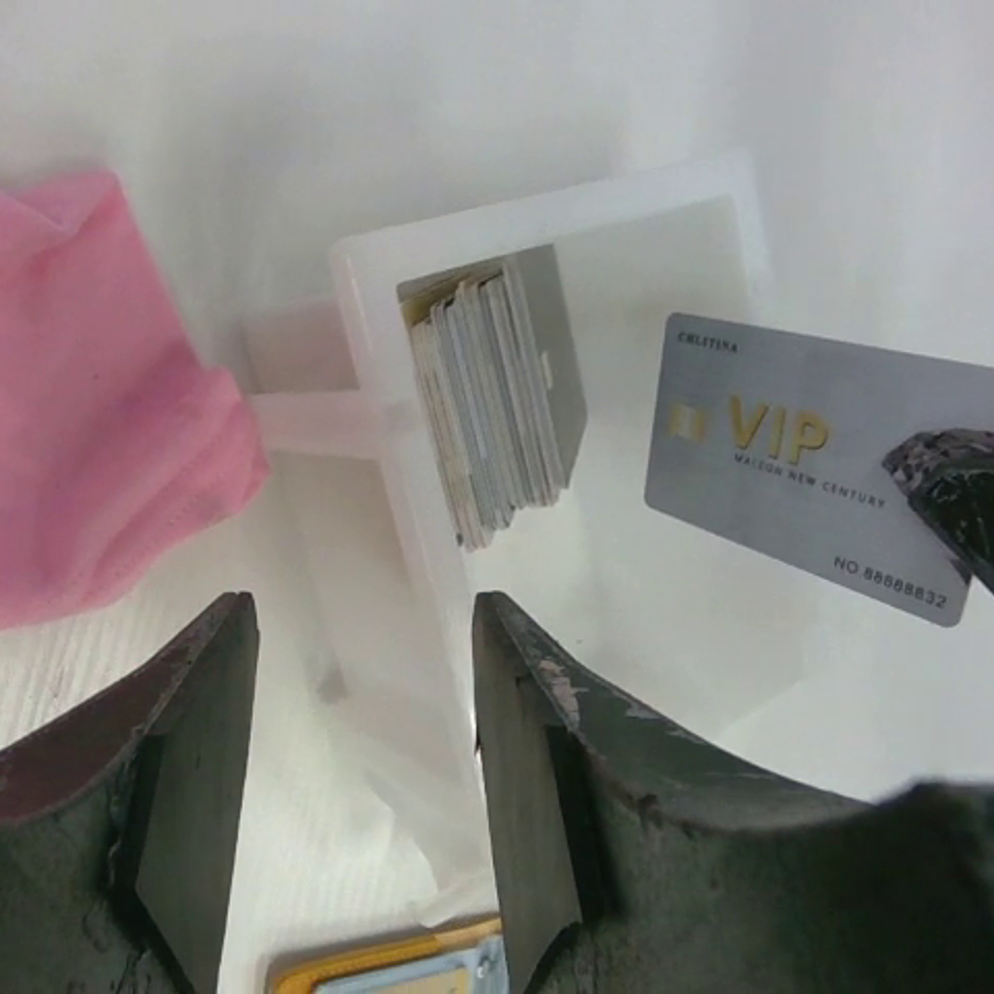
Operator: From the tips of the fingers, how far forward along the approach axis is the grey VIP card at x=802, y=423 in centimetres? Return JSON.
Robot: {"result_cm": 6}
